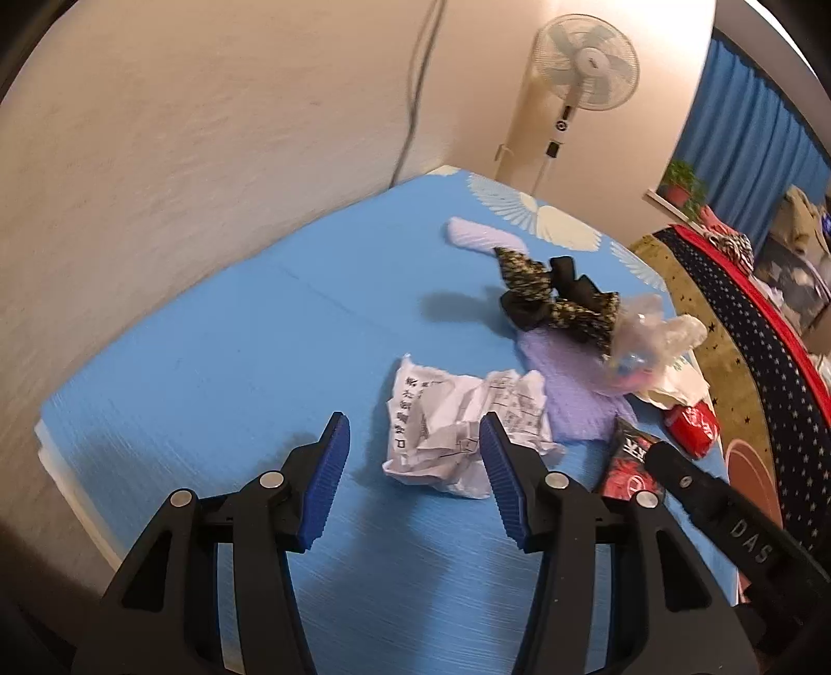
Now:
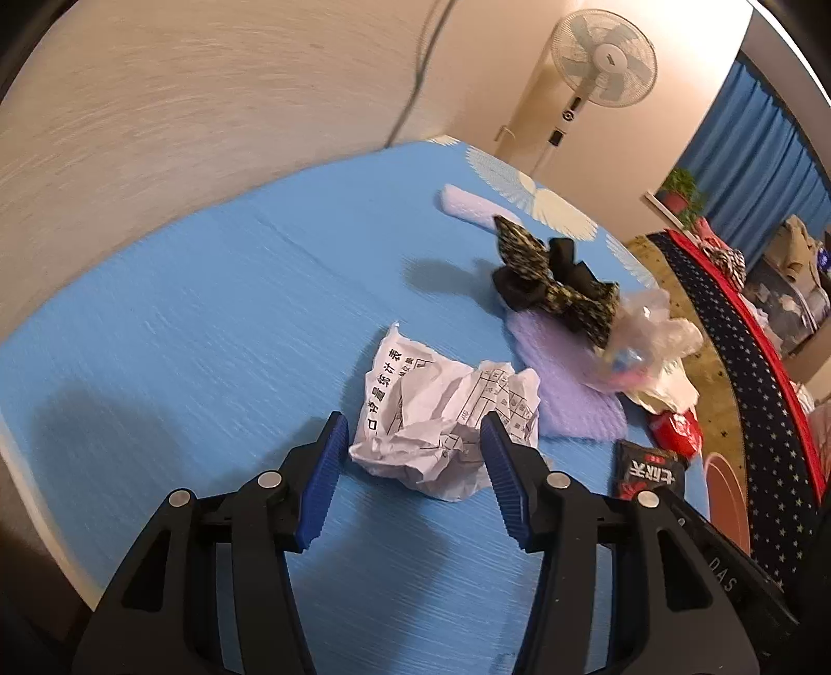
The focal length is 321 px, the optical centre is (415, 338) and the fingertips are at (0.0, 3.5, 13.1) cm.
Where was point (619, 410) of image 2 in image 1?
[628, 411]
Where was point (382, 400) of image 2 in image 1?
[406, 421]
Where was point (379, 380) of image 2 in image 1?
[401, 405]
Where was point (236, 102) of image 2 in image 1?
[248, 166]
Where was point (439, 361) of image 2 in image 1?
[451, 378]
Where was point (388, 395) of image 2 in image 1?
[411, 417]
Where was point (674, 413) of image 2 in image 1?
[686, 407]
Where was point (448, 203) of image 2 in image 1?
[455, 236]
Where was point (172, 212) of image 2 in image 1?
[203, 271]
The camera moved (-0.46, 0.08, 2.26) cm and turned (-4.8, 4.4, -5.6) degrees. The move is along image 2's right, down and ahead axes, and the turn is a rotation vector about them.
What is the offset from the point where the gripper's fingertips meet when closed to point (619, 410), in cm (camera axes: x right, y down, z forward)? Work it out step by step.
In image 1: (628, 411)
Lens distortion: too large to triangulate
Depth by eye: about 18.3 cm
Right of the camera: about 13.9 cm
Down from the camera: about 4.9 cm
Offset = (right, down, depth) - fingertips = (13.9, 4.9, 18.3) - (0.0, 3.5, 13.1) = (13.9, 1.4, 5.2) cm
Would closing now pinch that exact spot? no
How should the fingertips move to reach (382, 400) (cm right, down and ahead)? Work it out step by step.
In image 1: (406, 421)
Lens distortion: small
Without the rotation = (406, 421) rotated by (4.8, -4.4, 5.6) degrees = (375, 391)
Disparity in y = 391 - 400 = -9 px, too small to triangulate
Depth by eye: about 13.0 cm
Right of the camera = (x - centre x) * depth / focal length = (382 - 415) * 13.0 / 321 = -1.3 cm
Down from the camera = (y - centre y) * depth / focal length = (400 - 338) * 13.0 / 321 = 2.5 cm
Offset = (right, down, depth) - fingertips = (-1.3, 2.5, 13.0) - (0.0, 3.5, 13.1) = (-1.3, -1.0, -0.1) cm
Would closing now pinch that exact spot? yes
